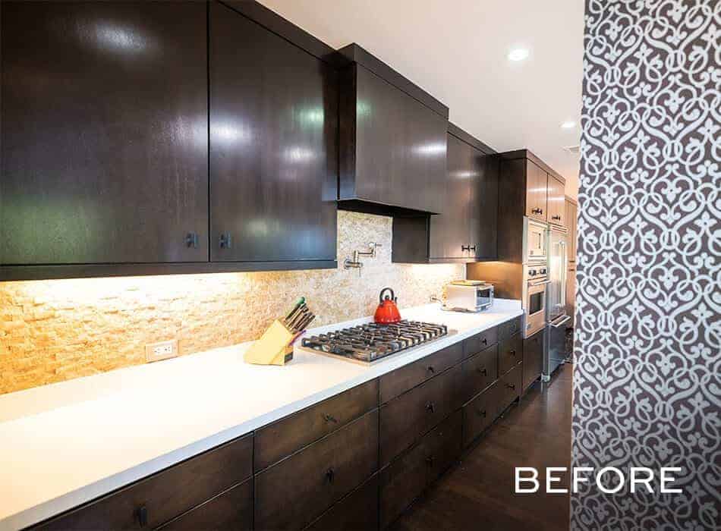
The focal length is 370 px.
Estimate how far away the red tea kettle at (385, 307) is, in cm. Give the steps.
Edges: (387, 286), (387, 324)
True size ≈ 26.5 cm
Size in pixels = 324 − 286 = 38 px
Depth = focal length × true size / size in pixels = 370 × 26.5 / 38 = 258.0 cm
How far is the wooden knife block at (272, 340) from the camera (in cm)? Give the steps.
Edges: (246, 350), (293, 350)
True size ≈ 21.8 cm
Size in pixels = 293 − 246 = 47 px
Depth = focal length × true size / size in pixels = 370 × 21.8 / 47 = 171.6 cm
